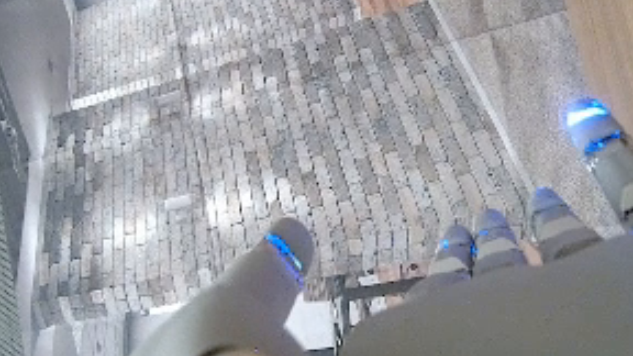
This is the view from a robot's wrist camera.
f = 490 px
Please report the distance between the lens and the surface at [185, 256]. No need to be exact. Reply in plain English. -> Measured from the camera, the surface at [185, 256] is 27 inches away.
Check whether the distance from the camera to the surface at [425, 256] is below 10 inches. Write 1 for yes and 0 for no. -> 0
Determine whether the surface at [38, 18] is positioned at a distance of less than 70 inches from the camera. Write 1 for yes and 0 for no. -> 1
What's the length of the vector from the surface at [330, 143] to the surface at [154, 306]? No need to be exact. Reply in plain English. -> The Euclidean distance from the surface at [330, 143] to the surface at [154, 306] measures 13 inches.
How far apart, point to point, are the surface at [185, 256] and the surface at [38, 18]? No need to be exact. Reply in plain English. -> The distance from the surface at [185, 256] to the surface at [38, 18] is 16 inches.
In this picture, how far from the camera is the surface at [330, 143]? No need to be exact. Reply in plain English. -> The photo places the surface at [330, 143] at a depth of 24 inches.
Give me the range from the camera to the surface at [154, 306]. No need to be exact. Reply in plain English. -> The distance between the lens and the surface at [154, 306] is 28 inches.
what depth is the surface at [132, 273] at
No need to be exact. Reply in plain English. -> The surface at [132, 273] lies at roughly 28 inches from the camera.
